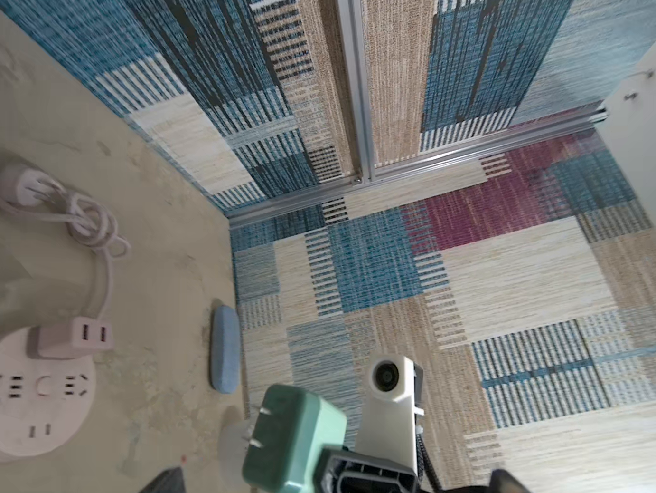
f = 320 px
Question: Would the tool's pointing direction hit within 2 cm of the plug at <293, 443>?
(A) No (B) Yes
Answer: A

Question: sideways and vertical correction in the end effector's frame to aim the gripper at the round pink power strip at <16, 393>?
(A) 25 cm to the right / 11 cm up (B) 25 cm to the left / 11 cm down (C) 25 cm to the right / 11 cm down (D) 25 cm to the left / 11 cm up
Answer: B

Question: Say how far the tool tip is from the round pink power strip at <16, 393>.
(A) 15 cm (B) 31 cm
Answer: B

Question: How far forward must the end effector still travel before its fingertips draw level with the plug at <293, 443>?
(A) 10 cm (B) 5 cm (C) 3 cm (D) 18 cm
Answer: C

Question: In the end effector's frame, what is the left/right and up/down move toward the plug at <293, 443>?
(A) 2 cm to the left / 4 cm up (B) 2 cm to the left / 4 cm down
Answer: B

